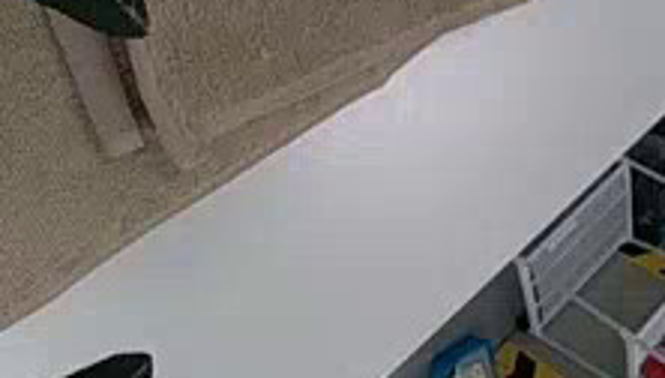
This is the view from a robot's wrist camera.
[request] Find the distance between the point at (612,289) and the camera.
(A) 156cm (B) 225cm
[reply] (B)
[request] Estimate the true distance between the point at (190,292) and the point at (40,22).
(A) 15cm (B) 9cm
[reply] (A)
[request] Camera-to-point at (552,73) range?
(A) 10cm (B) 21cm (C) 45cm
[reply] (C)
